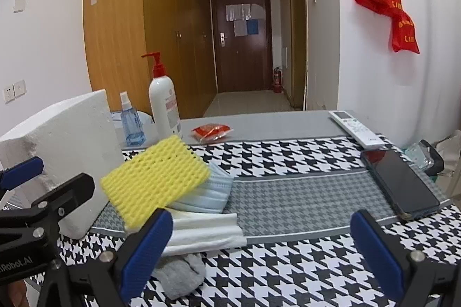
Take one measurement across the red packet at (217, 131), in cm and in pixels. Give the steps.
Real size ≈ 8.5 cm
Opposite edges: (192, 135), (231, 129)
Apparent size = √((231 - 192)² + (135 - 129)²) = 39 px
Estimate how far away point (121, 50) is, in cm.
115.7
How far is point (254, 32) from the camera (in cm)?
332.6
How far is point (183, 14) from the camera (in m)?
1.82
